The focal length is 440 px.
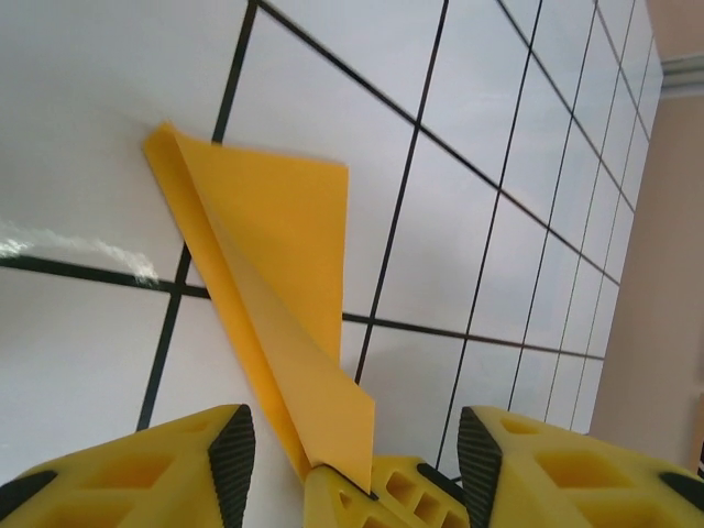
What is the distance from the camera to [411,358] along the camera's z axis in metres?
0.242

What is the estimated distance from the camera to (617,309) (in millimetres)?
630

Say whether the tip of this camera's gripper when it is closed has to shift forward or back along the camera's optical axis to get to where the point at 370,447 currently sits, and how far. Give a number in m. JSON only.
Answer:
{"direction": "forward", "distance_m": 0.068}

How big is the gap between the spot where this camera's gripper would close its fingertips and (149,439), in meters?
0.041

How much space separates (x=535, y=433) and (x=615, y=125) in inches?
19.61

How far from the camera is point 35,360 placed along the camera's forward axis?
0.114 metres

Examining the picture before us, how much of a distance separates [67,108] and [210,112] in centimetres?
4.1

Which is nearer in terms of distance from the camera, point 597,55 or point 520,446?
point 520,446

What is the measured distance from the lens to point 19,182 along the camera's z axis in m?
0.107

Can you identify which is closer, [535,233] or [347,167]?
[347,167]

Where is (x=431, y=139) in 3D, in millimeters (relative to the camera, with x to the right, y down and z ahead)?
(43, -67, 227)

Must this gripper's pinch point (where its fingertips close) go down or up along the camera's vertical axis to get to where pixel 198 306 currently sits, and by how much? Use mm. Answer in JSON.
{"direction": "up", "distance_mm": 21}

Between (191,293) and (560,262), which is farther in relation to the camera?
(560,262)

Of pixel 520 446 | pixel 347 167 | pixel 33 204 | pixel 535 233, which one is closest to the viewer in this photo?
pixel 520 446

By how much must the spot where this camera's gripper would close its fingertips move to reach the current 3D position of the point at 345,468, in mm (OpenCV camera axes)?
(-3, 41, 67)

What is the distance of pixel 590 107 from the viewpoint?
0.398m

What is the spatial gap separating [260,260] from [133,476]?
0.315 ft

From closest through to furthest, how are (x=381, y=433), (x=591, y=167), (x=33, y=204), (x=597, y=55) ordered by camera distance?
(x=33, y=204) → (x=381, y=433) → (x=597, y=55) → (x=591, y=167)

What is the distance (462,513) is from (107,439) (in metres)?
0.125

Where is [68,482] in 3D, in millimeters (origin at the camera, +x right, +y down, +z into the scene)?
(-40, 31, 61)

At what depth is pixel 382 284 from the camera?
0.703 ft

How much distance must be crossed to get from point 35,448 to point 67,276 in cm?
4.8

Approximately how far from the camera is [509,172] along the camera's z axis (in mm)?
296

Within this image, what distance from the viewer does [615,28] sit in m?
0.418

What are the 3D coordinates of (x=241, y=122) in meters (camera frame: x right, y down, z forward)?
(-0.037, -0.049, 0.148)

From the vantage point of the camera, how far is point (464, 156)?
25.3cm

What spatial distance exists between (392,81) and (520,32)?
0.463 feet
